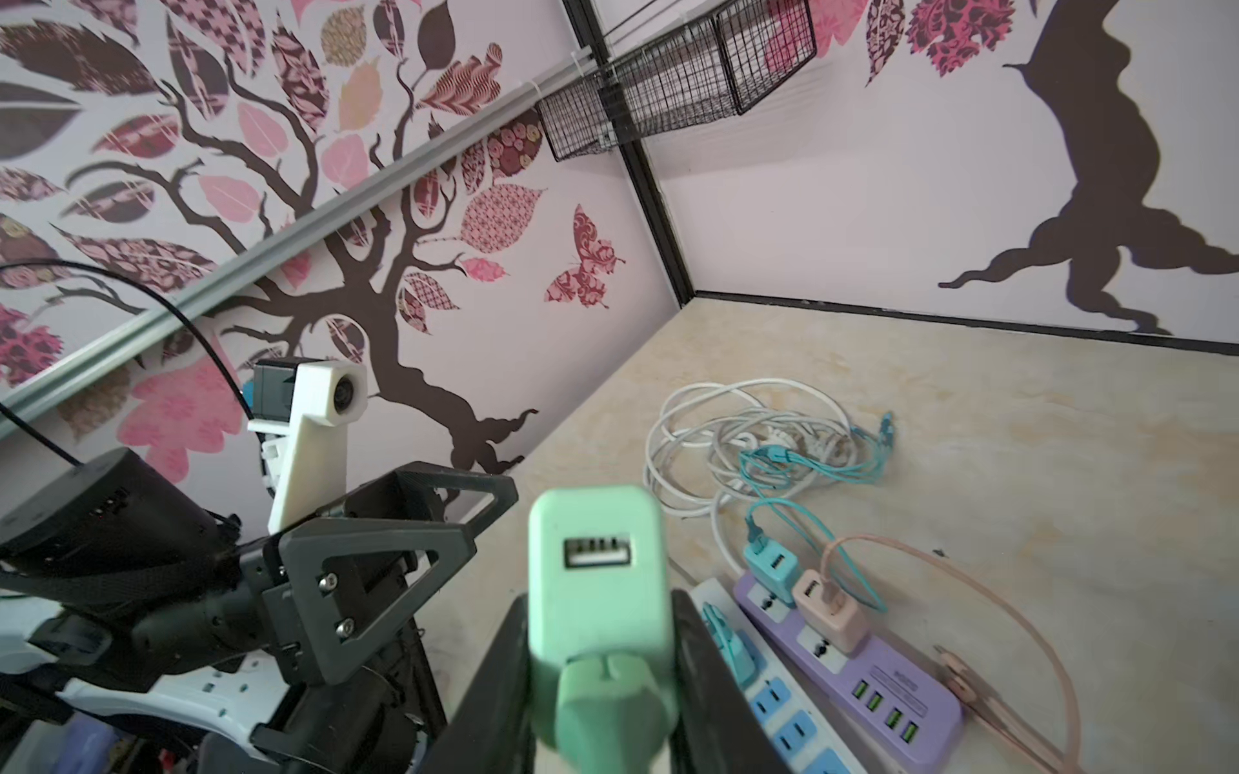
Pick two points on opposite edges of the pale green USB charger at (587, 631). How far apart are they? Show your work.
Actual span ≈ 2.5 cm
Edge pixels: (528, 635), (673, 627)
Apparent span = √((673 - 528)² + (635 - 627)²) = 145 px
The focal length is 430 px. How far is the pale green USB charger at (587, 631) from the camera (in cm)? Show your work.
Depth = focal length × actual span / apparent span = 430 × 2.5 / 145 = 7.4 cm
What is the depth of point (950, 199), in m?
0.51
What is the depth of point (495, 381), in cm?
76.5
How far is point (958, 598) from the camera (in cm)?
33.9
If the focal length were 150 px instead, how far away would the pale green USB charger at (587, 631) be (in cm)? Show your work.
Depth = focal length × actual span / apparent span = 150 × 2.5 / 145 = 2.6 cm
